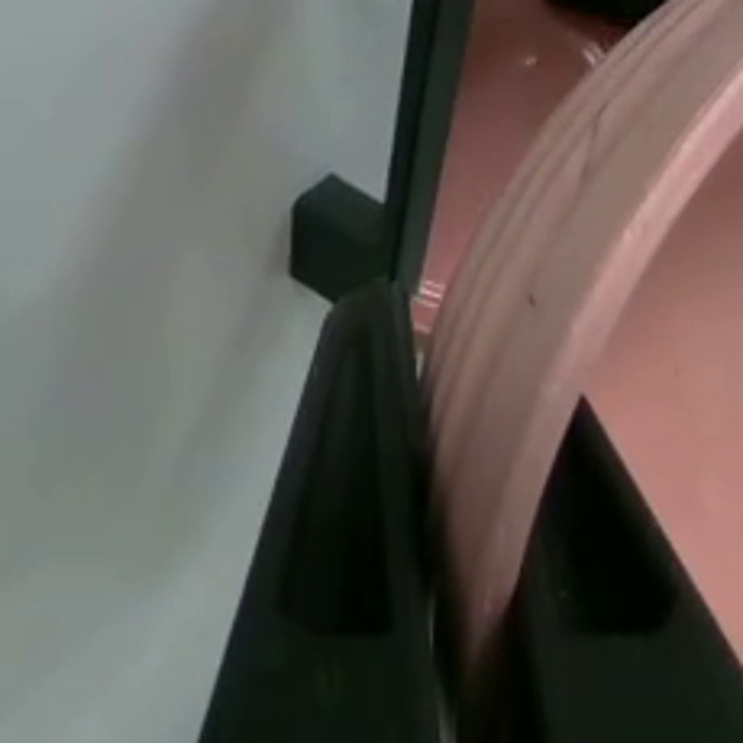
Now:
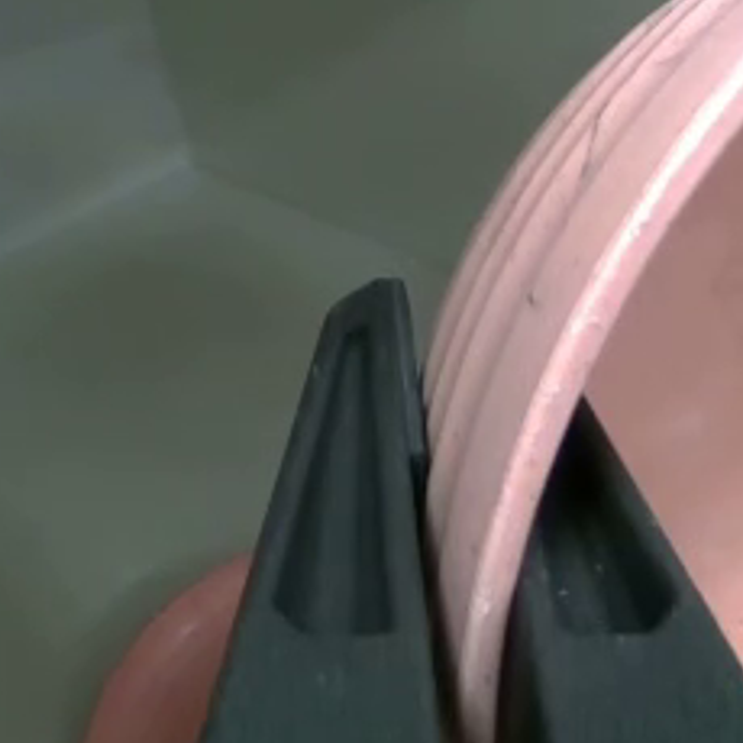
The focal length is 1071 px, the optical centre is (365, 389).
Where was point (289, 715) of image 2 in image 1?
on the gripper
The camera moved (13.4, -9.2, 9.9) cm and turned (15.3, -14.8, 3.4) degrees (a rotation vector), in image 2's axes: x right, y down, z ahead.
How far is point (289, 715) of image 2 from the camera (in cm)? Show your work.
In image 1: it moves with the camera, so can't triangulate
Depth ≈ 6.8 cm
